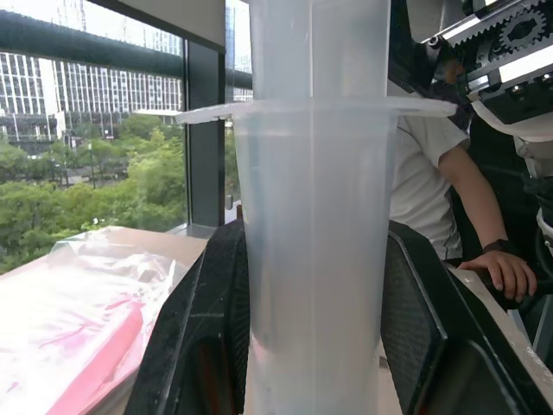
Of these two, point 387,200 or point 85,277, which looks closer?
point 387,200

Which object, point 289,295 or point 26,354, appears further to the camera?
point 26,354

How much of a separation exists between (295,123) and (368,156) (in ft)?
0.05

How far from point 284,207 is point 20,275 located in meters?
0.51

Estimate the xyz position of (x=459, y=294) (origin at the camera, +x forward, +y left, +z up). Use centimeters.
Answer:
(6.2, -3.3, -1.5)

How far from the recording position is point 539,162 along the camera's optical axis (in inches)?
8.61

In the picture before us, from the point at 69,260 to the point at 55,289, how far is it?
50 mm

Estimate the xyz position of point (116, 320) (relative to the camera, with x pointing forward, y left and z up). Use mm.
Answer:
(376, 177, -123)

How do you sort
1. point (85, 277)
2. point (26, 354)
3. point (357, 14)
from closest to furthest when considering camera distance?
1. point (357, 14)
2. point (26, 354)
3. point (85, 277)

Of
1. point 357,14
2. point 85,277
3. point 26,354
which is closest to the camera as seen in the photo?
point 357,14

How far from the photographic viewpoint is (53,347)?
12.81 inches

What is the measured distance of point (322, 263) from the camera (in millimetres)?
73

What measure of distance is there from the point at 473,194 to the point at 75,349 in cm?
88.0

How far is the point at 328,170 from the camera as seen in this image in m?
0.07

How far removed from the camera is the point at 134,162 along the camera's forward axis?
44.42 inches

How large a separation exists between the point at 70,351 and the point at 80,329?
1.29 inches

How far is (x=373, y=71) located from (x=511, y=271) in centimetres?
79.1

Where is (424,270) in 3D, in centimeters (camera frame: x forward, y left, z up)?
(6.7, -2.9, -1.2)

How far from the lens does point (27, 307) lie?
384 millimetres

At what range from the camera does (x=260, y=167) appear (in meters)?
0.07

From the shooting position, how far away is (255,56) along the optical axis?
0.236 feet

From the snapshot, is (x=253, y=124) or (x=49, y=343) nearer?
(x=253, y=124)

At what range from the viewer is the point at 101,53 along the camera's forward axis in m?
0.96
